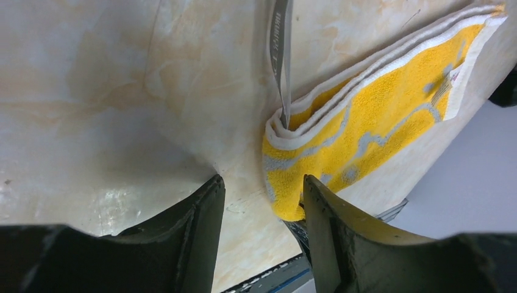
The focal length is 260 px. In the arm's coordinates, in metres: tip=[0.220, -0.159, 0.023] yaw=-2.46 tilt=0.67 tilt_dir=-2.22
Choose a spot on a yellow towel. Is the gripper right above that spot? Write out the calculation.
Yellow towel: pixel (367, 112)
Where the gripper would land: (249, 167)
Error right in the picture ≈ 0.095 m
Error up in the picture ≈ 0.007 m
Picture right, in the arm's axes = (cos(yaw), sin(yaw)) = (cos(-2.46), sin(-2.46)) = (-0.777, -0.630)
Picture up, in the arm's axes = (-sin(yaw), cos(yaw)) = (0.630, -0.777)
Move = error right × picture right + error up × picture up = 0.095 × (-0.777, -0.630) + 0.007 × (0.630, -0.777) = (-0.069, -0.065) m
New position = tip + move = (0.220, -0.159) + (-0.069, -0.065) = (0.151, -0.224) m
Length of the move = √((-0.069)² + (-0.065)²) = 0.095 m
Lined up (within 0.02 m)? 0.095 ≥ 0.02, so no
